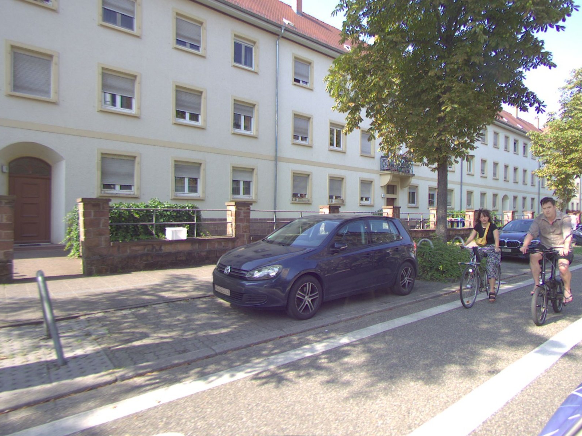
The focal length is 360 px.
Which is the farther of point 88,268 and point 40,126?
point 40,126

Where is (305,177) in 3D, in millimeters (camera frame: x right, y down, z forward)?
(821, -2130, 19662)

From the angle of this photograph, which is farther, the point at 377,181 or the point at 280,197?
the point at 377,181

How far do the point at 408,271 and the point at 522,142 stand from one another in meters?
40.6

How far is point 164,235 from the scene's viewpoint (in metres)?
9.02

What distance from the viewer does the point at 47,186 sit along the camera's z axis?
1280 cm

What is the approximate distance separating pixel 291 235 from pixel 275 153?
1250 centimetres

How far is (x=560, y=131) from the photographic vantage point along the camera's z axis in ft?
50.4

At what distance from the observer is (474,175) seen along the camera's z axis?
32.0 meters

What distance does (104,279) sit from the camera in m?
7.17

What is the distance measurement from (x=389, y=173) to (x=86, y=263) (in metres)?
19.1

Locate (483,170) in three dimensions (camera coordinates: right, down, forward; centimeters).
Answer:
(1768, -417, 3300)

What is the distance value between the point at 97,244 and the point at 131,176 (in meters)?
6.92

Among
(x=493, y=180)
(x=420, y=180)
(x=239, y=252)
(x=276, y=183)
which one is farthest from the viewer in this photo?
(x=493, y=180)

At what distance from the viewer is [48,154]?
12.5 metres

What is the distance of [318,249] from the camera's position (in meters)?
5.46

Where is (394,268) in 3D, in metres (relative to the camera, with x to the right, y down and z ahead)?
(1.85, 0.88, 6.47)

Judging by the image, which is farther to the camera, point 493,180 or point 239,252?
point 493,180

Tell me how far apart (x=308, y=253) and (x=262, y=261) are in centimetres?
69

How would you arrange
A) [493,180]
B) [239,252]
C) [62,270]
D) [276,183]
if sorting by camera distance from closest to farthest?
[239,252]
[62,270]
[276,183]
[493,180]

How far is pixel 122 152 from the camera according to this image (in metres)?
13.6

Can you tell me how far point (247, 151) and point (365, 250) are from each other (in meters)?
12.1

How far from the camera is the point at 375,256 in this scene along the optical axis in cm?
615
